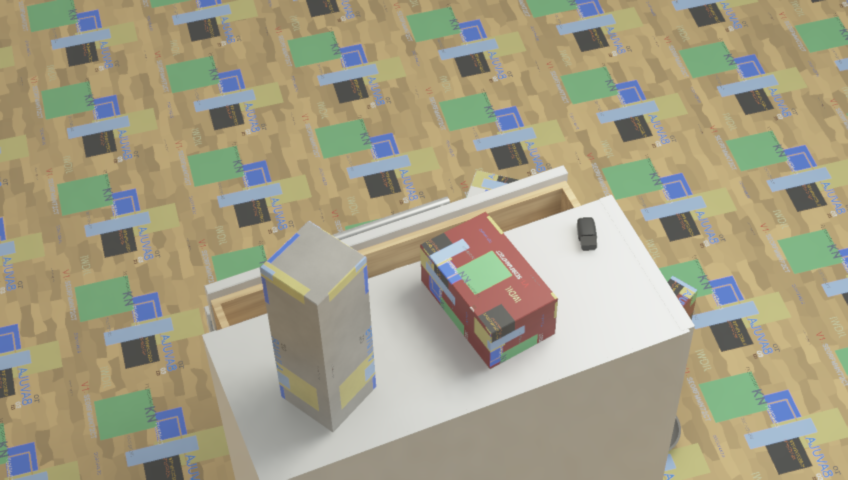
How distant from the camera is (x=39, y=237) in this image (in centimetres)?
228.8

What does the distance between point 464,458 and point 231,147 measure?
3.001 feet

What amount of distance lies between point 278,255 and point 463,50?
1162 millimetres

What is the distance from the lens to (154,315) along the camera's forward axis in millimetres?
2200

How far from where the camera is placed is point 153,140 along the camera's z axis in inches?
94.40

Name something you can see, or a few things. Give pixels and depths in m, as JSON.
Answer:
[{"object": "plug", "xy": [587, 233], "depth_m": 1.663}]

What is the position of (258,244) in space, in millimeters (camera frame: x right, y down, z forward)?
(-238, 6, 2273)

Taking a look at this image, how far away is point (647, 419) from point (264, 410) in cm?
43.1

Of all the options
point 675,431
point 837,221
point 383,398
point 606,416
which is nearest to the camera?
point 383,398

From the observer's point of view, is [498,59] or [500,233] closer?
[500,233]

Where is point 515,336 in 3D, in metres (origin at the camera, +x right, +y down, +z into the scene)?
(0.090, 0.095, 1.558)

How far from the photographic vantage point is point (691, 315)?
201.4 centimetres

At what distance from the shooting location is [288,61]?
249.4cm

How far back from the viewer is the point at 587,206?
5.585 ft

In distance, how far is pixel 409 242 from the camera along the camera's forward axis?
172.1cm

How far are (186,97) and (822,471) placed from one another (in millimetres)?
1105

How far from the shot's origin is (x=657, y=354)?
161.1cm

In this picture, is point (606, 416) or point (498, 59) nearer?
point (606, 416)
